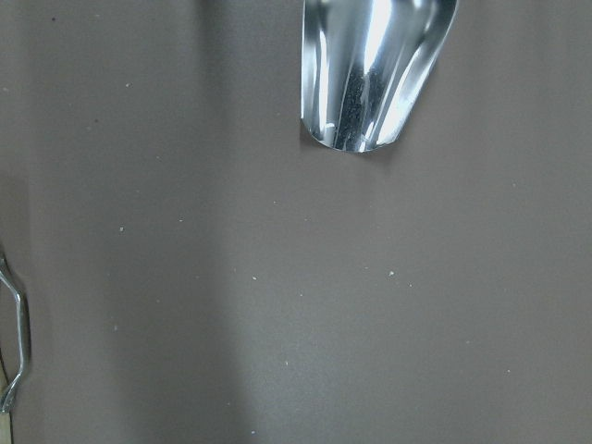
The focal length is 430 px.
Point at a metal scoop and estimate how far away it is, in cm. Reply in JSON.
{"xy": [371, 51], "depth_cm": 28.8}
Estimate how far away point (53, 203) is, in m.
0.308
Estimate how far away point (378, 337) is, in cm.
32.5
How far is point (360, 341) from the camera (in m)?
0.325
